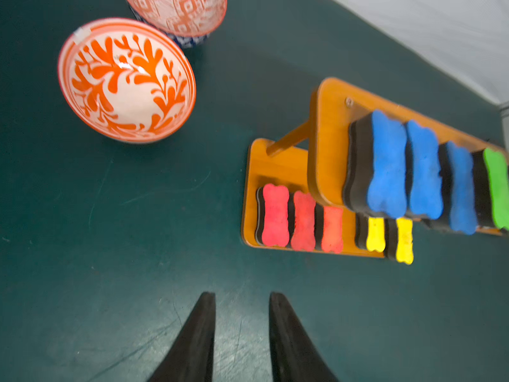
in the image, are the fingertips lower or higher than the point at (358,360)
higher
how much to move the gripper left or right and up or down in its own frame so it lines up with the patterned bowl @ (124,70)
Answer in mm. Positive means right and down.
-127, -87
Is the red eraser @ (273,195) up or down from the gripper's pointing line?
down
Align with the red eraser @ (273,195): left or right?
right
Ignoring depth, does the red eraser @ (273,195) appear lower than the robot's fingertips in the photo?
no
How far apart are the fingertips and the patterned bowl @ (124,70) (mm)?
247
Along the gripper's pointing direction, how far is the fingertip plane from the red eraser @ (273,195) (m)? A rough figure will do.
0.17
